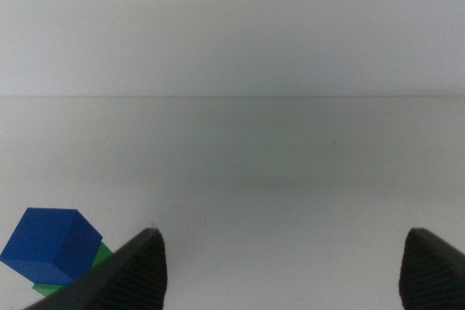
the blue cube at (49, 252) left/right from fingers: 17.4 cm left
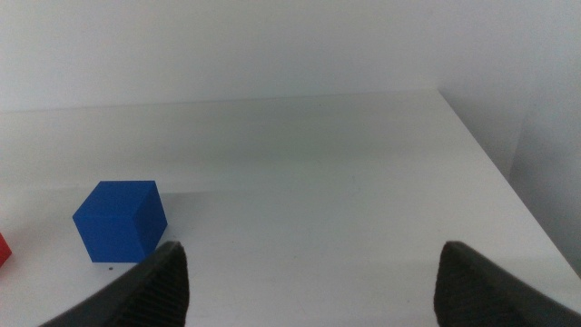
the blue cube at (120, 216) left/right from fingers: 13.6 cm left
